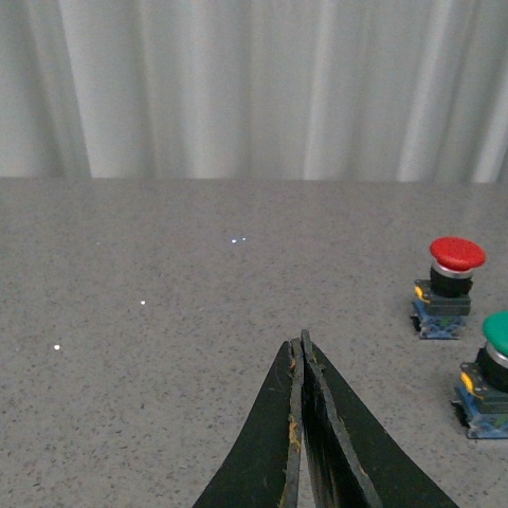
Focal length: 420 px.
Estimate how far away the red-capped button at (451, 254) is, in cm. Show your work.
Physical size: about 3.7 cm
Opposite edges: (432, 254), (485, 254)
Apparent size = 485 - 432 = 53 px
Depth = focal length * physical size / apparent size = 420 * 3.7 / 53 = 29.3 cm
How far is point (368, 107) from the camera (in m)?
0.600
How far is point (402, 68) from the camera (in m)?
0.570
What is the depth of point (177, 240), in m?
0.475
